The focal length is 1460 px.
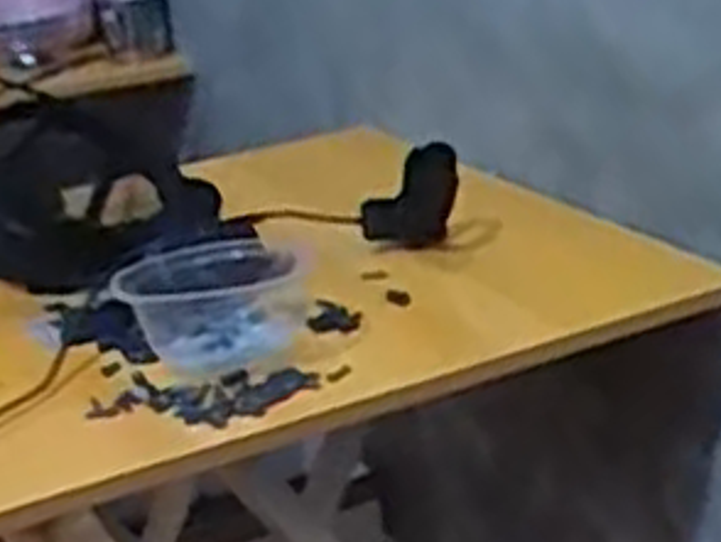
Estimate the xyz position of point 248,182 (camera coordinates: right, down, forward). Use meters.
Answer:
(-0.104, -0.082, 1.405)

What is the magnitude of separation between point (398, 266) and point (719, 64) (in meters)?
0.292

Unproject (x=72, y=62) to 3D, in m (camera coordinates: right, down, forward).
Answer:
(-0.401, -0.290, 2.134)

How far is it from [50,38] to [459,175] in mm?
1023

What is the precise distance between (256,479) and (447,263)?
0.475 meters

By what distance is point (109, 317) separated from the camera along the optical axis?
1.026 metres

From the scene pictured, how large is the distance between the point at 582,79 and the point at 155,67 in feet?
3.351

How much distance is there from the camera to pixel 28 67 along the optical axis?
2.085 metres

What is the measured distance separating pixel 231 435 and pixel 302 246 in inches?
10.15

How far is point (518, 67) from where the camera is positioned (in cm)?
131.3

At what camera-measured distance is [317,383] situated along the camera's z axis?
965mm

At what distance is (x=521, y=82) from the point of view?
1349 millimetres

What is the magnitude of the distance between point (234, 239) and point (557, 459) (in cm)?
58.7

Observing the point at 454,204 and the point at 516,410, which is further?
the point at 516,410

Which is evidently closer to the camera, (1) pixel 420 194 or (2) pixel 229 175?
(1) pixel 420 194

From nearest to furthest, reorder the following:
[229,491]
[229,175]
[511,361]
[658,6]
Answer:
[511,361] < [658,6] < [229,175] < [229,491]

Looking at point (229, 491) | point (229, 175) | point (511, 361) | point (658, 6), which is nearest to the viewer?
point (511, 361)

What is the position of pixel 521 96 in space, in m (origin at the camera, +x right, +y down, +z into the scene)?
(0.151, -0.163, 1.383)

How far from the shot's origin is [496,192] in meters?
1.215

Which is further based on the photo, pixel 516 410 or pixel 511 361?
pixel 516 410

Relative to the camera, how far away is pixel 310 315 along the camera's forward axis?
3.549ft

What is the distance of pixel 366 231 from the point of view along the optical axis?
1.183m

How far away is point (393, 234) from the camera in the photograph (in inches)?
47.08
